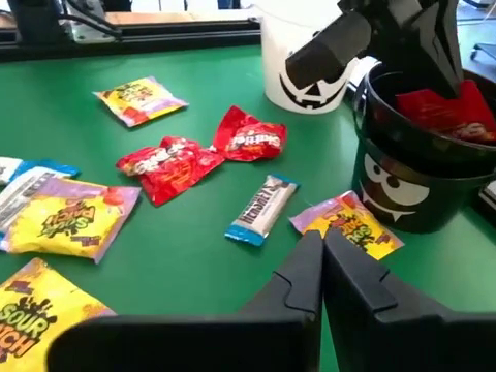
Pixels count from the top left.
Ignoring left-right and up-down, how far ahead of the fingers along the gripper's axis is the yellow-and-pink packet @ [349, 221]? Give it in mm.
180 mm.
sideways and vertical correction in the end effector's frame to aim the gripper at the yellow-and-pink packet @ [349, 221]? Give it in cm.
The gripper should go 4.0 cm right and 8.1 cm down.
